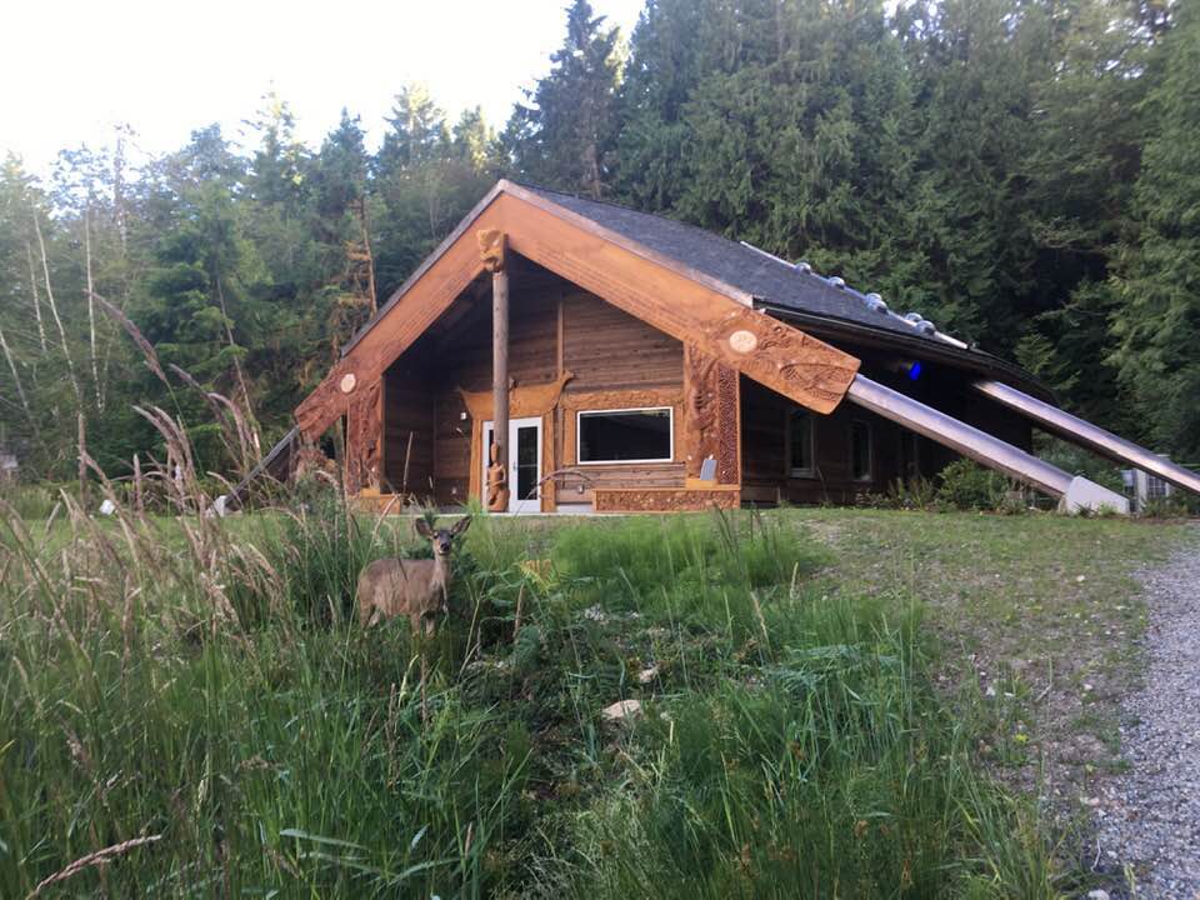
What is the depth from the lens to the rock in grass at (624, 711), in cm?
341.0
